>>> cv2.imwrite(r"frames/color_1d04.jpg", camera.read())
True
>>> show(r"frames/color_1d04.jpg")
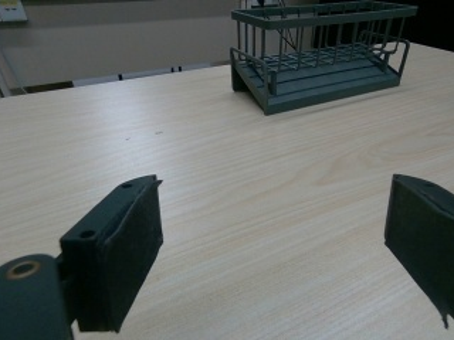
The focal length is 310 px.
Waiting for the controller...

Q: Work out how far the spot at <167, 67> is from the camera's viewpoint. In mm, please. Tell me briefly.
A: Depth: 1662 millimetres.
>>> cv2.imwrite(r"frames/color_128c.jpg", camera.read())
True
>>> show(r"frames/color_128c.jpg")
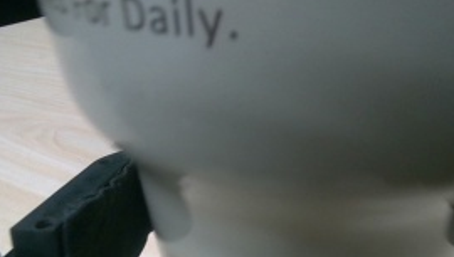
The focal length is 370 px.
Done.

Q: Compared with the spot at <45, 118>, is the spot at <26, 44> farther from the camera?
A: yes
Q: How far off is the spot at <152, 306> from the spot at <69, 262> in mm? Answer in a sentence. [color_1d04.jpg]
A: My estimate is 125 millimetres.
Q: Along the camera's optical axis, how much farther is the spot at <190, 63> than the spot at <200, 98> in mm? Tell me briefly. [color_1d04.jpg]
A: About 1231 millimetres further away.
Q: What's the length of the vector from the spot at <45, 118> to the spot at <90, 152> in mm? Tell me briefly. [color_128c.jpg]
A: Straight line: 86 millimetres.
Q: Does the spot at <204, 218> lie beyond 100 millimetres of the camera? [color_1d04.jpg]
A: yes
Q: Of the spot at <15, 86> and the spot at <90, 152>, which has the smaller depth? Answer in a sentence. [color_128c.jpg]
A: The closer one is the spot at <90, 152>.
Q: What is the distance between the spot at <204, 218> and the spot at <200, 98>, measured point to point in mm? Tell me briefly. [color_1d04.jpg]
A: Straight line: 271 millimetres.
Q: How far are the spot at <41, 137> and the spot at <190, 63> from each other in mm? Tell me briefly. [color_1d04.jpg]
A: roughly 1437 millimetres
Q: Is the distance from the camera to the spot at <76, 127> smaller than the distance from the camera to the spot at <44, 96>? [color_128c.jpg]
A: yes
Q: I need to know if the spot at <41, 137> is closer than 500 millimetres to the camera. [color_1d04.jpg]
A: yes
